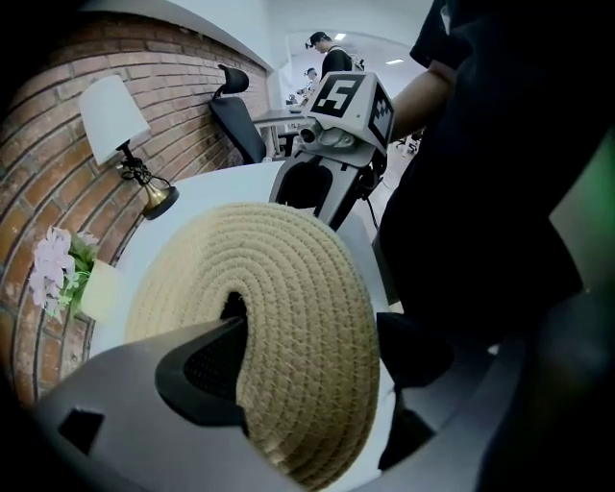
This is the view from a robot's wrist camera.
farther from viewpoint the spot at pixel (282, 308) vs the spot at pixel (393, 149): the spot at pixel (393, 149)
viewer distance to the spot at pixel (352, 176): 13 cm
the spot at pixel (206, 184) depth estimate: 36 cm
Euclidean distance the spot at pixel (359, 165) to the spot at pixel (393, 149): 341 cm
